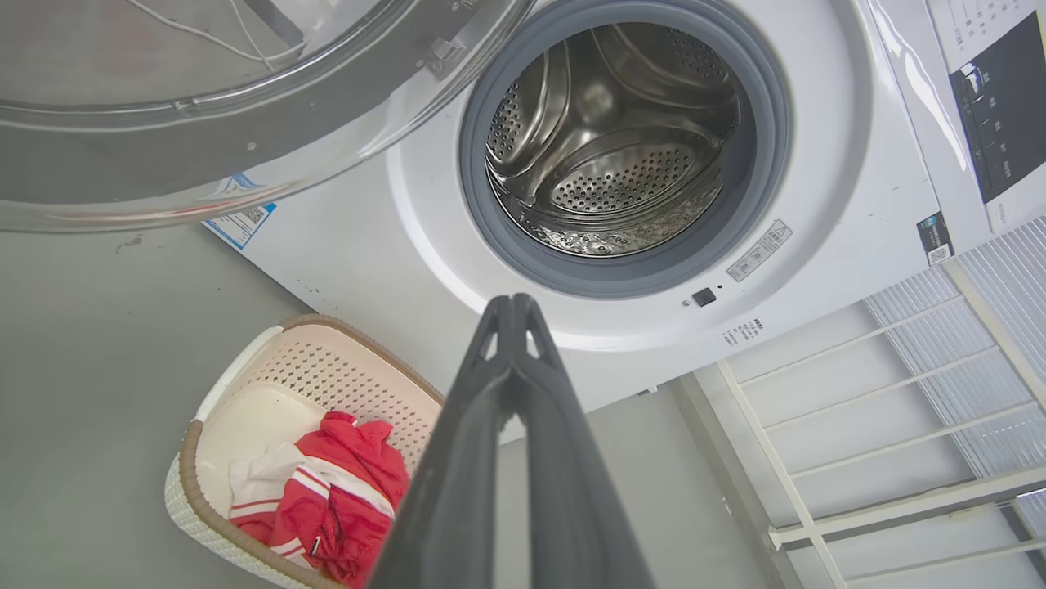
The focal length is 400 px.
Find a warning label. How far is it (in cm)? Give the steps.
Position in the image: (779, 231)
Opposite edges: (734, 278), (785, 225)
Span in pixels = √((785 - 734)² + (278 - 225)²) = 74 px
Real span ≈ 8.1 cm
Depth = focal length × real span / span in pixels = 400 × 8.1 / 74 = 43.8 cm
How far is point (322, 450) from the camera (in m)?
0.490
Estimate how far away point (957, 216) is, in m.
0.393
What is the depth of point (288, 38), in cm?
23.3
